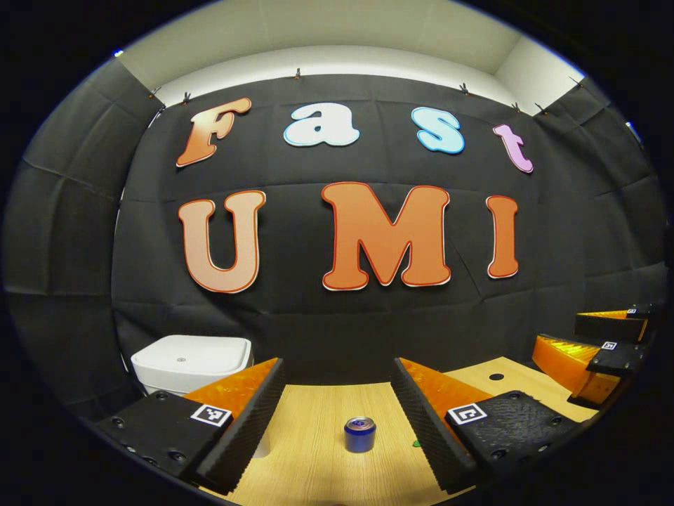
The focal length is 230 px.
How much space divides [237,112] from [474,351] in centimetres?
135.5

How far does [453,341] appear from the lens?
62.3 centimetres

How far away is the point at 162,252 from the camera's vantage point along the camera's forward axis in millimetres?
610

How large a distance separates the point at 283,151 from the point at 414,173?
1.357 feet

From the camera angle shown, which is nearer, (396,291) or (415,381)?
(415,381)

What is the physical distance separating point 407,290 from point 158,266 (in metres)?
0.819

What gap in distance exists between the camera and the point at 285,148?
0.637 metres

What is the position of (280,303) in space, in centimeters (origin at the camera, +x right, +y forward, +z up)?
(-16.0, 60.8, -16.4)

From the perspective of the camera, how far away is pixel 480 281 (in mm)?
607

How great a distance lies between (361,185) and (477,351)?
74.9 centimetres

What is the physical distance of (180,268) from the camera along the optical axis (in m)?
0.627

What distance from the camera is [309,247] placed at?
598 mm

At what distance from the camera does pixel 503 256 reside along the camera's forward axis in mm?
594

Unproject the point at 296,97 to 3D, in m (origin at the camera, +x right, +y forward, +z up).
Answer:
(-0.154, 0.662, 0.683)

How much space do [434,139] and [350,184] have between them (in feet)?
1.215

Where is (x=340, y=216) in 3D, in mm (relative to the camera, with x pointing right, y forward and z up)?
(8, 590, 109)

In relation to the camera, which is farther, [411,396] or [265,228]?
[265,228]

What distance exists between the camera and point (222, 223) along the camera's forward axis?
0.619 metres

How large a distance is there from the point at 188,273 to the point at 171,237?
160mm

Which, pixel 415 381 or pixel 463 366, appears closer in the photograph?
pixel 415 381

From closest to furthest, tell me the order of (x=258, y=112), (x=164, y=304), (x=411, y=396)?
(x=411, y=396) → (x=164, y=304) → (x=258, y=112)

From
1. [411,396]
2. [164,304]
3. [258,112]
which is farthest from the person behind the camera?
[258,112]

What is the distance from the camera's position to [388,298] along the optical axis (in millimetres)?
605
